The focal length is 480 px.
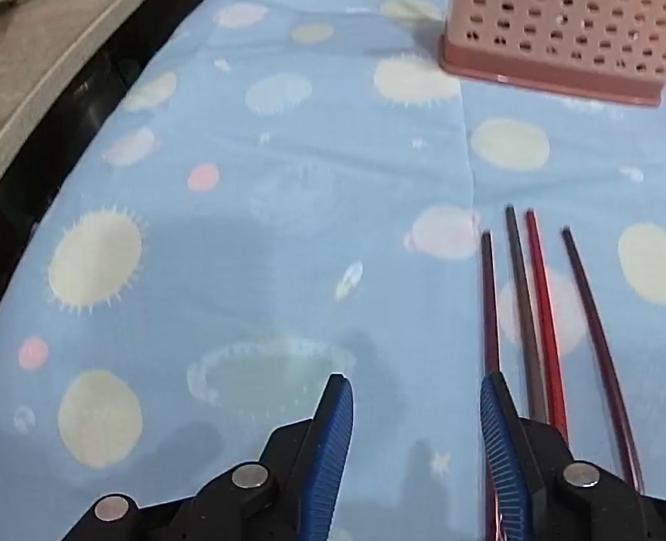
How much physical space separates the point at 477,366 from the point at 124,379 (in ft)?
0.540

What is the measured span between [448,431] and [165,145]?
0.778 ft

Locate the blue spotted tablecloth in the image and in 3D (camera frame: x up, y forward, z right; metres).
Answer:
[258, 222], at (0.025, 0.251, -0.040)

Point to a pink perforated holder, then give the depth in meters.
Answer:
(568,15), 0.254 meters

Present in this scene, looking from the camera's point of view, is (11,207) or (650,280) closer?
(650,280)

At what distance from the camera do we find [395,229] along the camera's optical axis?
0.243 metres

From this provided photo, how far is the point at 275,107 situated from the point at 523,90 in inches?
6.89

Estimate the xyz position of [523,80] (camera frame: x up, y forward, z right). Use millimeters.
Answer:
(140, 307, 135)

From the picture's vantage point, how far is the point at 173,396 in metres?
0.203

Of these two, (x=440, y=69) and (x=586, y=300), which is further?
(x=440, y=69)

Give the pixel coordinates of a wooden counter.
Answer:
(26,53)

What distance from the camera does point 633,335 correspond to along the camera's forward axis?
202 millimetres

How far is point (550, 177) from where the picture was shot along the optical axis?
25.7 centimetres

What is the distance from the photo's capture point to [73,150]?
1.547 feet

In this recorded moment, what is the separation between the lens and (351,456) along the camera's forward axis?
185mm

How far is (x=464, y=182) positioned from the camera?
0.259 meters

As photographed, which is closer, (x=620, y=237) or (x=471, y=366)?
(x=471, y=366)

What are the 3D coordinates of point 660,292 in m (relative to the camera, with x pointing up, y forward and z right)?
(-0.013, 0.212, 0.175)

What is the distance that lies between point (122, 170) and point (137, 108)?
63 mm

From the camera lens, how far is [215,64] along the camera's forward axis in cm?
33.4
